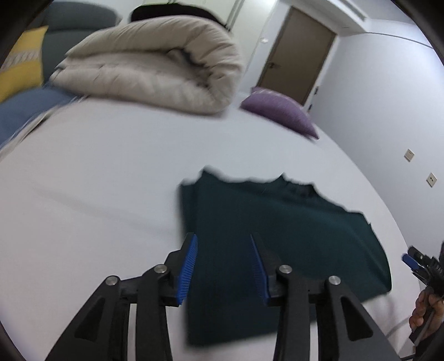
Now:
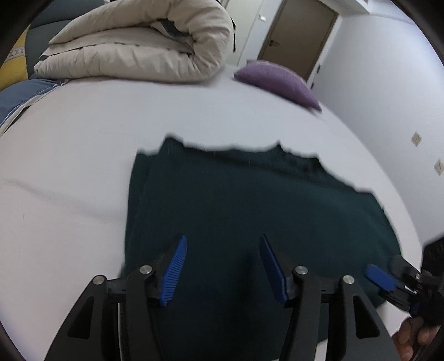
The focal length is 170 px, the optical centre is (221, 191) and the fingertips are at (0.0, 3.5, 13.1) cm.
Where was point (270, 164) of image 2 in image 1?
[276, 192]
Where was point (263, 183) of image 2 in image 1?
[273, 207]
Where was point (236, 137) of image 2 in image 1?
[250, 169]
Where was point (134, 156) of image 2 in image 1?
[176, 187]
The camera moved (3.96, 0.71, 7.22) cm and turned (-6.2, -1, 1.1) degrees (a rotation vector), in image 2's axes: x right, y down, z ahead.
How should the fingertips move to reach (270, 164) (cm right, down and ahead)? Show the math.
In image 1: (276, 192)
Lens distortion: small
With the camera's turn undone = (276, 192) rotated by (6.2, 1, -1.1) degrees = (279, 172)
Shift in x = 279 − 270 = 9 px, too small to triangulate
Depth by eye ≈ 23.7 cm
Right of the camera ≈ 7.2 cm
Down from the camera ≈ -3.9 cm
Offset = (right, down, depth) − fingertips = (7.2, -3.9, 23.7) − (0.0, 3.5, 13.1) = (7.2, -7.4, 10.6) cm
Between the fingers? no
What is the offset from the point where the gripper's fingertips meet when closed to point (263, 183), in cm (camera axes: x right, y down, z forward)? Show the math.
In image 1: (273, 207)
Lens distortion: too large to triangulate
Depth by eye ≈ 20.0 cm
Right of the camera = (x − centre x) × depth ÷ focal length = (263 − 221) × 20.0 ÷ 170 = 4.9 cm
Down from the camera = (y − centre y) × depth ÷ focal length = (183 − 191) × 20.0 ÷ 170 = -0.9 cm
Offset = (right, down, depth) − fingertips = (4.9, -0.9, 20.0) − (0.0, 3.5, 13.1) = (4.9, -4.4, 6.9) cm
Between the fingers? no
